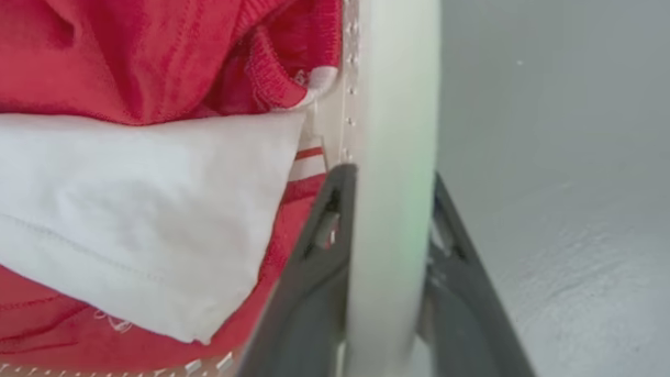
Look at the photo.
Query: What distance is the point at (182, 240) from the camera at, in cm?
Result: The camera is 20.5 cm from the point at (182, 240).
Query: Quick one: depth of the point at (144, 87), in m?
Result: Maybe 0.198 m.
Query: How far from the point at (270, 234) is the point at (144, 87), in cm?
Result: Somewhere around 7.2 cm.
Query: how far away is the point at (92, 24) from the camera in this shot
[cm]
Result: About 18.5 cm.
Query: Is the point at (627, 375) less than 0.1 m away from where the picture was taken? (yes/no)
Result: no
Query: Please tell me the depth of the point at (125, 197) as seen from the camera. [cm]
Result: Roughly 19.7 cm.
